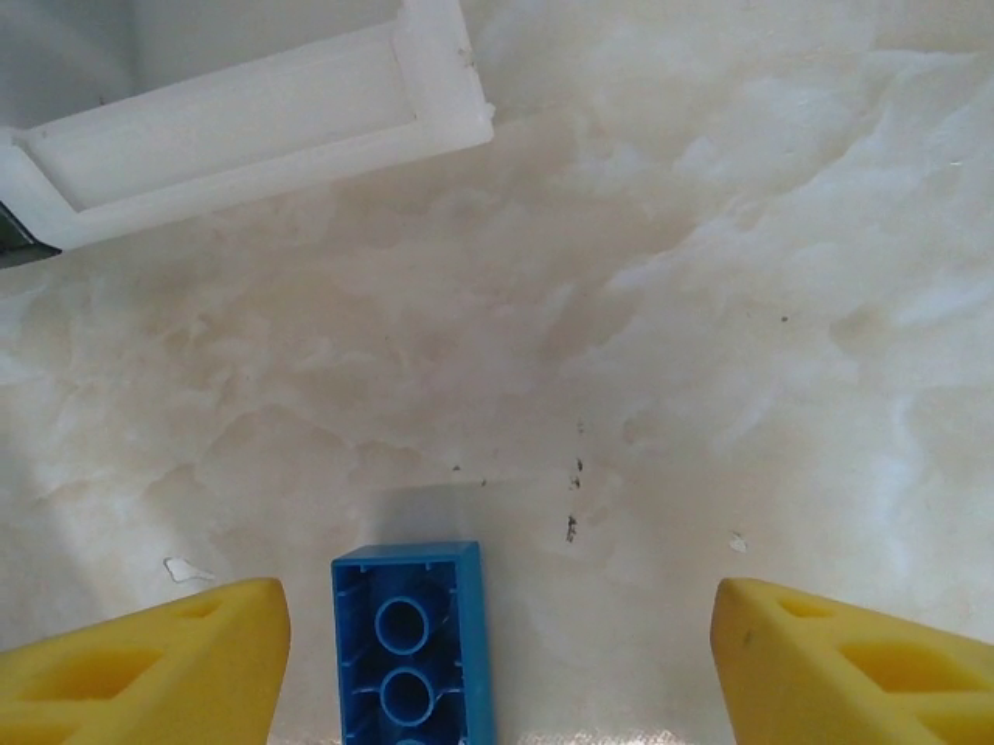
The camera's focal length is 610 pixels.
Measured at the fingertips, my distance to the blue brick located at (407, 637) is 6 cm.
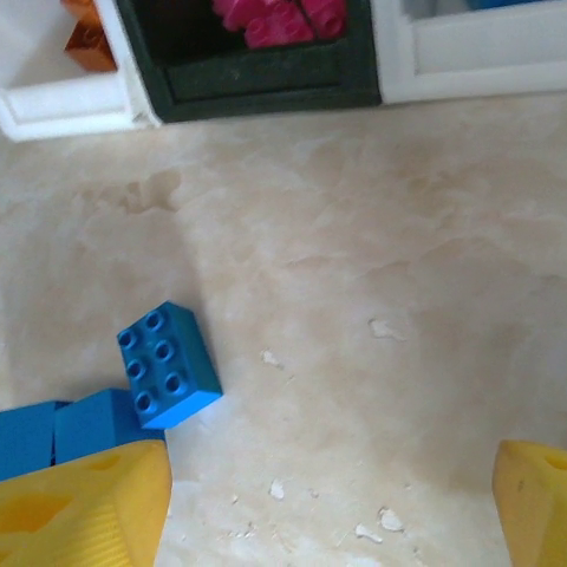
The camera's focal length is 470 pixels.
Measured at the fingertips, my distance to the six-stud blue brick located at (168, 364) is 13 cm.
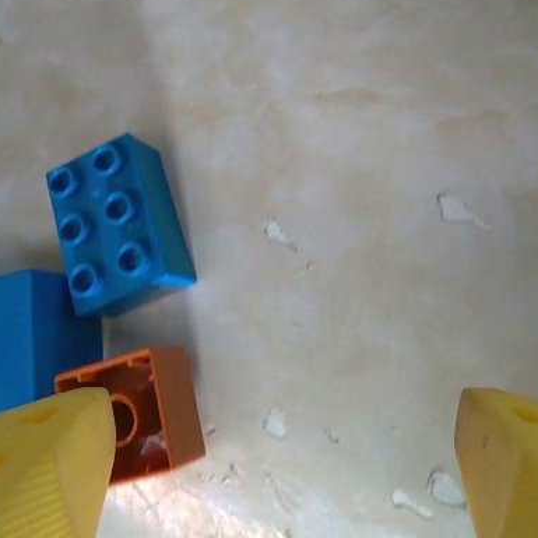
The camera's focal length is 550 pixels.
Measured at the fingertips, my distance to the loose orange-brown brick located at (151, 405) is 6 cm.
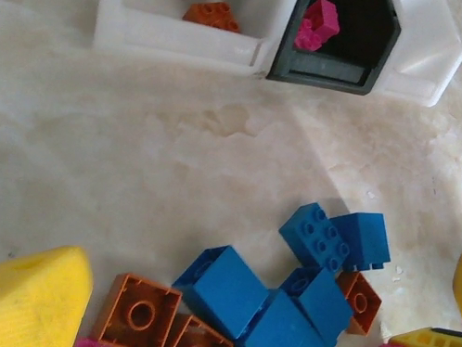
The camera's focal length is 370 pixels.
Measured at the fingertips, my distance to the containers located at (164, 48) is 17 cm.
